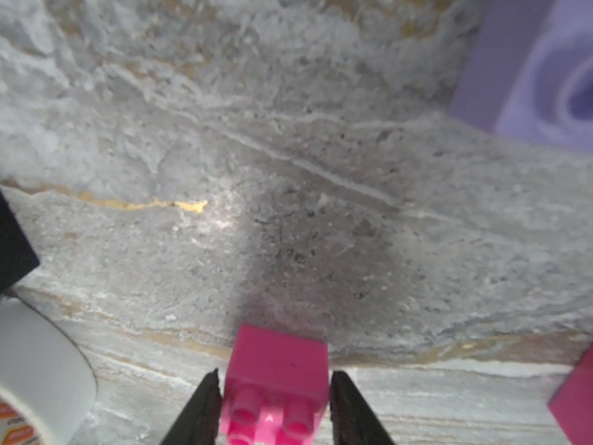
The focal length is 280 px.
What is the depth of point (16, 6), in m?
0.063
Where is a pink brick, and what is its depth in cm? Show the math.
Position in the image: (276, 392)
Edges: (225, 384), (325, 407)
Apparent size = sqrt((325 - 225)**2 + (407 - 384)**2) = 103 px
Physical size ~ 3.1 cm
Distance from the camera = focal length * physical size / apparent size = 280 * 3.1 / 103 = 8.4 cm
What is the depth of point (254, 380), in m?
0.085
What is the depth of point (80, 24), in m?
0.063
